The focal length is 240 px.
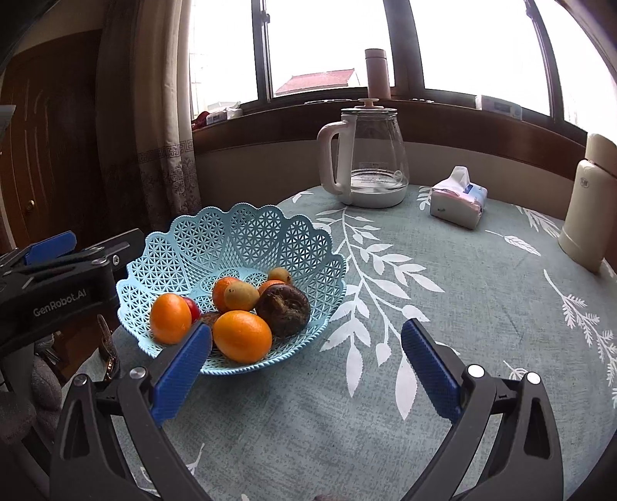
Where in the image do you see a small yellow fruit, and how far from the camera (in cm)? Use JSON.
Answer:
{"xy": [240, 294], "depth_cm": 17.7}

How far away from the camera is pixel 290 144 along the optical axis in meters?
0.69

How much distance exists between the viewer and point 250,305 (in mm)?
177

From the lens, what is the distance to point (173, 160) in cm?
76.4

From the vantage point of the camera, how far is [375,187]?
0.42 meters

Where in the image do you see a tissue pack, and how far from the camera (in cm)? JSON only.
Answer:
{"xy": [459, 203], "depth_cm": 33.1}

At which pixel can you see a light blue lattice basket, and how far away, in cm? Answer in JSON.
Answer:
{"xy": [250, 235], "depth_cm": 29.1}

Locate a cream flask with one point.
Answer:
(585, 216)

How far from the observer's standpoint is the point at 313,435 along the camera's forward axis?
0.398 feet

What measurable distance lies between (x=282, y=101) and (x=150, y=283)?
32.19 inches

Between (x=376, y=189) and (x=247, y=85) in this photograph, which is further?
(x=247, y=85)

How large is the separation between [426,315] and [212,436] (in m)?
0.21

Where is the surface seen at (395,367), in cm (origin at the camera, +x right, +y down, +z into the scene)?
(7.0, 8.9, 16.2)

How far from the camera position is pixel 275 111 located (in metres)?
0.66

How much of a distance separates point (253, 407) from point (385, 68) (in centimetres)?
74.1

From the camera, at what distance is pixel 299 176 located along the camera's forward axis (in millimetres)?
732

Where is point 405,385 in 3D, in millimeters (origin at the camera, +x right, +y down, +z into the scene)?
(74, 98, 147)

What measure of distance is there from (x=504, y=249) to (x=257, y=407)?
0.38 m

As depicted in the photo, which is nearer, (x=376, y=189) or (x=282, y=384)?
(x=282, y=384)

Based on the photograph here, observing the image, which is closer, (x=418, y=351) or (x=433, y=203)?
(x=418, y=351)

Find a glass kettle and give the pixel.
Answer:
(366, 162)

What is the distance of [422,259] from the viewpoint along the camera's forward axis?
0.27 meters

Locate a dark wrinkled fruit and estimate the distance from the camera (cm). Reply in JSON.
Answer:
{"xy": [283, 304], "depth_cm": 17.2}
